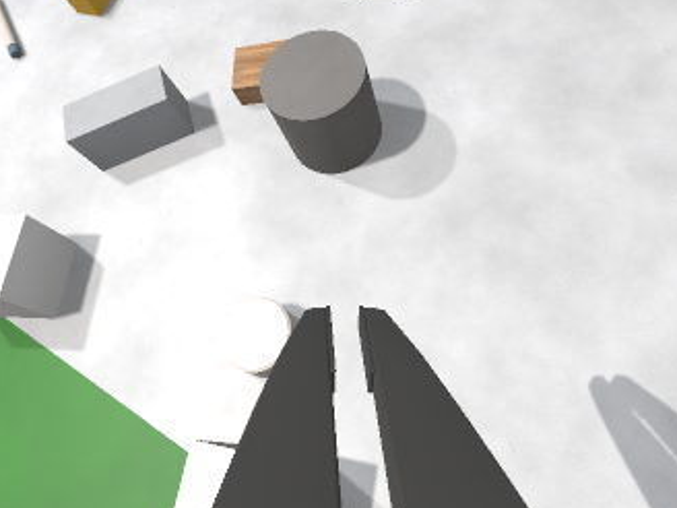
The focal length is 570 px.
### What's the straight distance from the pen at pixel x=5, y=25 over to the block at pixel x=126, y=118? Roughly is fine.
201 millimetres

### Work out how far the spot at x=351, y=176 is from the camera's viewpoint. Roughly is fine.
324 millimetres

### Check: the block at pixel x=126, y=118 nearer than 600 millimetres to camera? Answer yes or no.
yes

### Give me the direct distance from the cube at pixel x=3, y=267 to the spot at x=100, y=331. Roughly is fine.
63 millimetres

### Tell me how far into the scene the cylinder at pixel x=323, y=100 sits, measured from the camera. Roughly is fine.
273 millimetres

### The pen at pixel x=5, y=25: less than 200 millimetres from camera? Answer yes or no.
no

